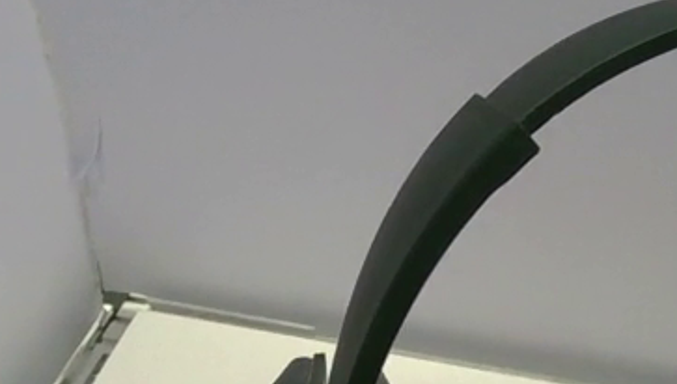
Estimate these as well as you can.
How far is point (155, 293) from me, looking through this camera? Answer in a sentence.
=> The camera sees point (155, 293) at a depth of 78.7cm.
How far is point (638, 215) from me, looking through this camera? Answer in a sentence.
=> The camera sees point (638, 215) at a depth of 60.5cm.
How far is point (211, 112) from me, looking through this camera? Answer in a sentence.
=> The camera sees point (211, 112) at a depth of 65.0cm.
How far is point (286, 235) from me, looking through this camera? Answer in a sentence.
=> The camera sees point (286, 235) at a depth of 70.3cm.
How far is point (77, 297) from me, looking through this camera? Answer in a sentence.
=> The camera sees point (77, 297) at a depth of 75.7cm.
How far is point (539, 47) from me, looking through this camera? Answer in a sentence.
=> The camera sees point (539, 47) at a depth of 55.1cm.
